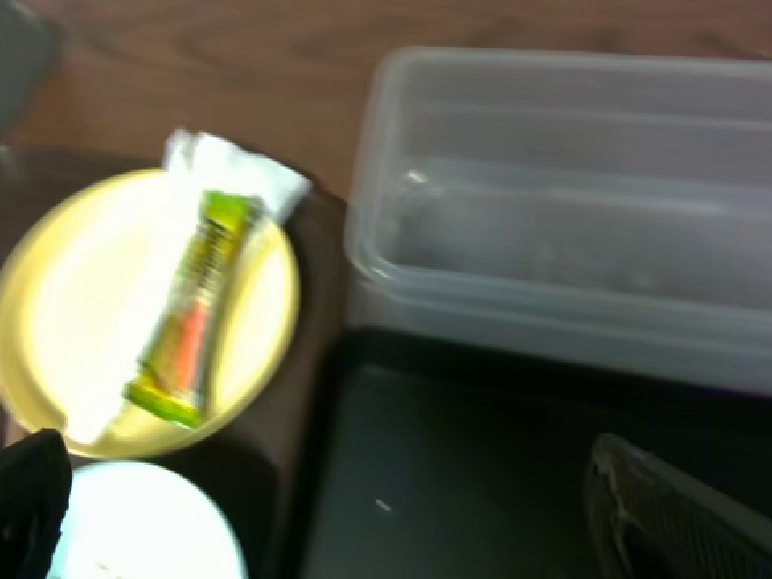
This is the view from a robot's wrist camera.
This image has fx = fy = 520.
The distance from the gripper fingertips to the black tray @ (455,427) is what? (Unit: cm) 20.4 centimetres in a straight line.
Figure out whether the yellow plate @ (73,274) lies left or right of the hand. I'd say left.
How far from the camera would you say the yellow plate is? (Unit: cm) Close to 34.2 centimetres.
